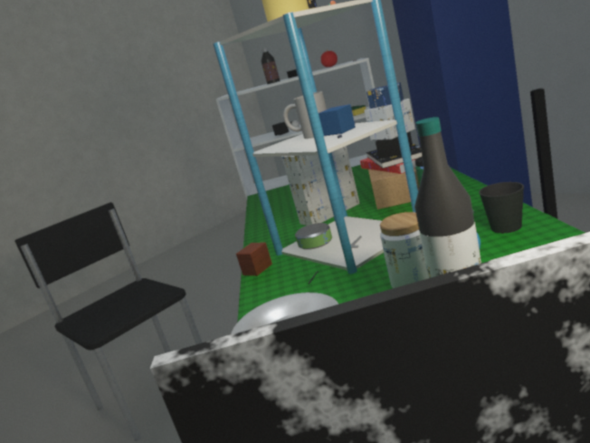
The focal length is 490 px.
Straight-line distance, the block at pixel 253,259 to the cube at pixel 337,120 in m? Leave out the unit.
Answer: 0.349
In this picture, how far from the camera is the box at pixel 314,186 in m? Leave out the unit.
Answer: 1.294
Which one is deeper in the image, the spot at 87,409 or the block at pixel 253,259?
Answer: spot at 87,409
